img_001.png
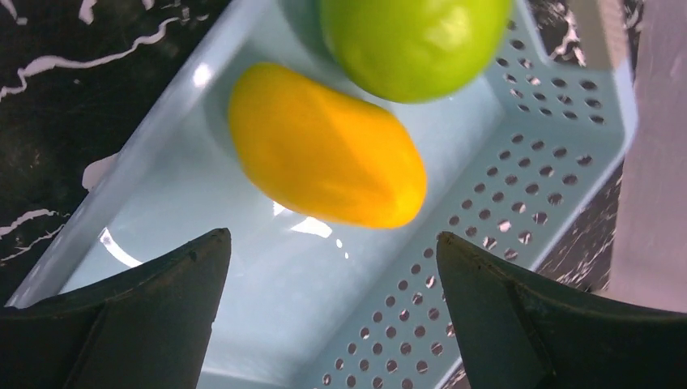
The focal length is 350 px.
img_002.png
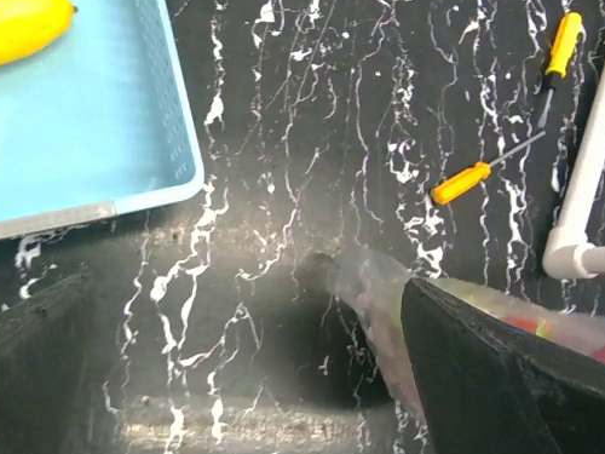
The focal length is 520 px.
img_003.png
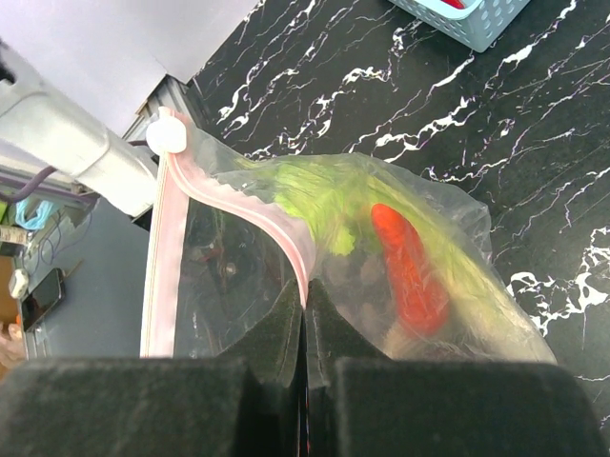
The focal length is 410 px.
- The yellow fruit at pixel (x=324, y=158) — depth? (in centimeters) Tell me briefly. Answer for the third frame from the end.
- 14.7 centimetres from the camera.
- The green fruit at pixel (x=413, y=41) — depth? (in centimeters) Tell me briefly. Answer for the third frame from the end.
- Depth: 12.5 centimetres.
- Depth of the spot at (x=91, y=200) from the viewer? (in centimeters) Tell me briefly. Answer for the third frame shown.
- 80.9 centimetres or so.
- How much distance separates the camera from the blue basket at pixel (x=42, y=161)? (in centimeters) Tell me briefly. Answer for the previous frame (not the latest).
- About 40.1 centimetres from the camera.
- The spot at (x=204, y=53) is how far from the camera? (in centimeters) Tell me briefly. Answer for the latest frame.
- 71.0 centimetres or so.
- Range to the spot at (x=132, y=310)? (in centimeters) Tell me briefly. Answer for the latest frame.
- The depth is 67.6 centimetres.
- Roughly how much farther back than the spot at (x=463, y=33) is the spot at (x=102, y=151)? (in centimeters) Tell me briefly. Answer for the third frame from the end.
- 2.7 centimetres more distance.
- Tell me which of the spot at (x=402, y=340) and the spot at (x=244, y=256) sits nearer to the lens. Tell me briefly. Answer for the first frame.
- The spot at (x=244, y=256) is nearer the lens.
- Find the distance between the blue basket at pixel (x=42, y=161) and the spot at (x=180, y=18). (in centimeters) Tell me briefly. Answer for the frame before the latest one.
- Approximately 17.5 centimetres.
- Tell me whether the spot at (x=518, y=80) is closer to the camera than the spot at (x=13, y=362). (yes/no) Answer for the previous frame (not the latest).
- No
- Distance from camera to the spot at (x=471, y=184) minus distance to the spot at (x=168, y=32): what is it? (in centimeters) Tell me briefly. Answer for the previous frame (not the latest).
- 16.2 centimetres.
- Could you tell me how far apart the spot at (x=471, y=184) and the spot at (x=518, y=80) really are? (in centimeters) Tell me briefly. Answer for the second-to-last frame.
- The distance is about 14.3 centimetres.
